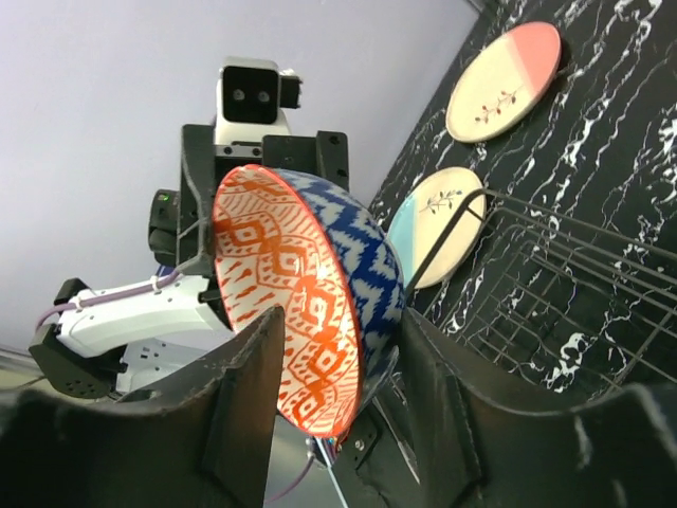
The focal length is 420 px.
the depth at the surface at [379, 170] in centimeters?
87.2 cm
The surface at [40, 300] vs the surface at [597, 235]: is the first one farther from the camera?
yes
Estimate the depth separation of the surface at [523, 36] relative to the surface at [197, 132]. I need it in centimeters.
38.8 cm
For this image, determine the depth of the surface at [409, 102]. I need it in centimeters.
84.9 cm
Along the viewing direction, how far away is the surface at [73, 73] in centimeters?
64.7 cm
